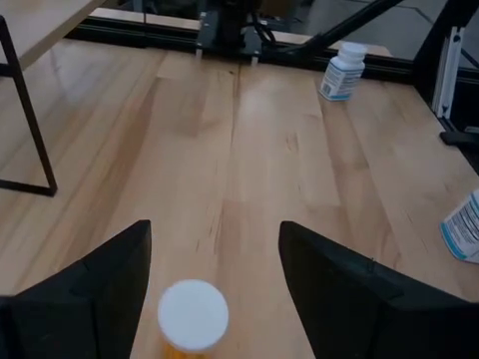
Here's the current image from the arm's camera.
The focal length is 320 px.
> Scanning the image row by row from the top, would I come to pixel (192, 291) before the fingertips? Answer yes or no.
no
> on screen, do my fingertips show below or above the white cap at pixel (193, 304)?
above
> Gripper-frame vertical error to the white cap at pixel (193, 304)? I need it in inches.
down: 3.5
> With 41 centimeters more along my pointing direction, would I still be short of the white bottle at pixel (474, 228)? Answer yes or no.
no
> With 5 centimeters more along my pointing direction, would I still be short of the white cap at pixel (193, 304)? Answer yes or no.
yes
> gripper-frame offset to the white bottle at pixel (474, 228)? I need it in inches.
right: 10.4, down: 3.7, forward: 7.1
